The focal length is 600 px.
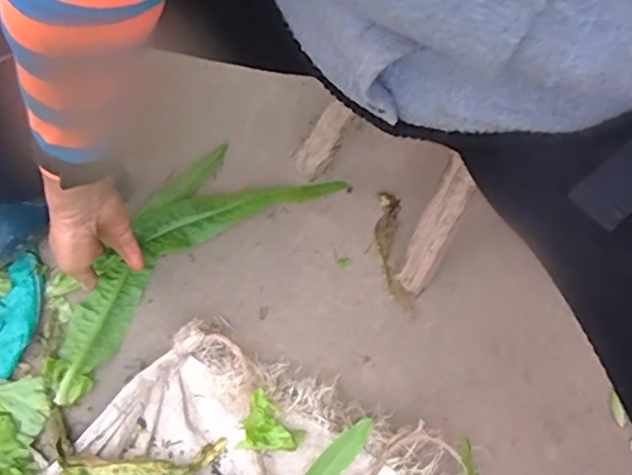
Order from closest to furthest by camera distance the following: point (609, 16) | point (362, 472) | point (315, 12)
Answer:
point (609, 16) < point (315, 12) < point (362, 472)

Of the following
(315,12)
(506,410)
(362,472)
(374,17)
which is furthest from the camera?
(506,410)

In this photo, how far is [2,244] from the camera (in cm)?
62.3

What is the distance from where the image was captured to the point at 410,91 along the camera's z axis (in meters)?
0.353

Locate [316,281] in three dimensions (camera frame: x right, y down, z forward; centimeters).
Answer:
(0.0, 5.1, 69.2)

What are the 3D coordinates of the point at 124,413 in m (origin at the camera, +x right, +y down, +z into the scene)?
(-0.193, 0.176, 0.594)

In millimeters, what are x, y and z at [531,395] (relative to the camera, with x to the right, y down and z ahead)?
(234, 171, 656)

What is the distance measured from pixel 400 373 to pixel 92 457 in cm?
32.0

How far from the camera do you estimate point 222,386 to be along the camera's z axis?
61.7cm

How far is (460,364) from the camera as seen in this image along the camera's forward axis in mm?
659

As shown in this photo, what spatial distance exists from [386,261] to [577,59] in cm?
47.4

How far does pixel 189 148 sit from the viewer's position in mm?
743

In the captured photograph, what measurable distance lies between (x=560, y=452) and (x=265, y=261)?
0.375 meters

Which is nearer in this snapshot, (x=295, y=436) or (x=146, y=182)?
(x=295, y=436)

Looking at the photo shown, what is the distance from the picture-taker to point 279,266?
698mm

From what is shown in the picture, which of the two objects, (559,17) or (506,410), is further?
(506,410)

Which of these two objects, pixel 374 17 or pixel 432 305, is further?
pixel 432 305

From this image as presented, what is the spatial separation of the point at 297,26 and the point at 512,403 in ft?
1.542

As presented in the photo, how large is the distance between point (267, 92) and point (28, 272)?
1.240 ft

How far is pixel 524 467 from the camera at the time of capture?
0.617 m

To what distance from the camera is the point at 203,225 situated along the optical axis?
2.242 feet

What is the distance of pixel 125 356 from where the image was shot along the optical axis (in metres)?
0.629

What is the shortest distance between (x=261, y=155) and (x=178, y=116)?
0.116m
